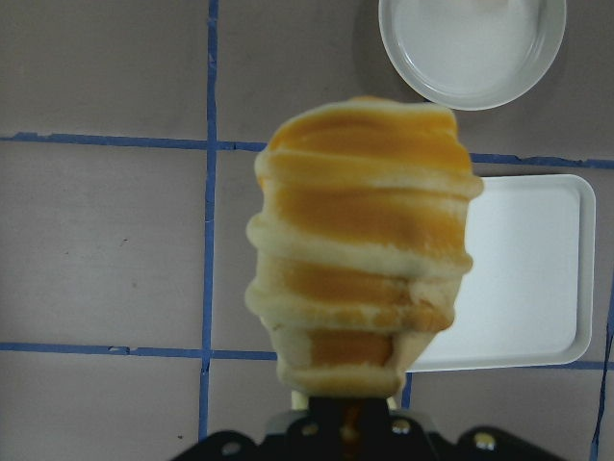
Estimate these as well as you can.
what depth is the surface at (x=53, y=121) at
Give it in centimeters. 48.5 cm
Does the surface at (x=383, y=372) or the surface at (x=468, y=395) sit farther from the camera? the surface at (x=468, y=395)
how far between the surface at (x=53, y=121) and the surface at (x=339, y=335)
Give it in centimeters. 48.0 cm
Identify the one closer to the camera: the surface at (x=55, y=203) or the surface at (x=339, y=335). the surface at (x=339, y=335)
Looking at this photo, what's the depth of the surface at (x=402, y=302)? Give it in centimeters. 13.2 cm
